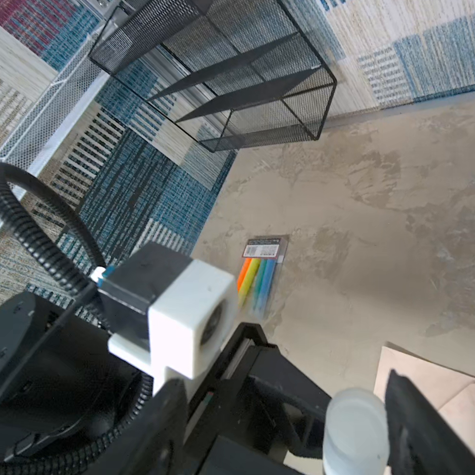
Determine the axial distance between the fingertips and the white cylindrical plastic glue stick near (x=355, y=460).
0.007 m
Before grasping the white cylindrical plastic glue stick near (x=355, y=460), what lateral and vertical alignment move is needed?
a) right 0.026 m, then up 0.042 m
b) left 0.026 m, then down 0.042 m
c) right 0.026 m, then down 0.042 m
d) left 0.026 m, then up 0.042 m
c
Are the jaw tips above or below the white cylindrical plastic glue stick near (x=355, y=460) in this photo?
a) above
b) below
a
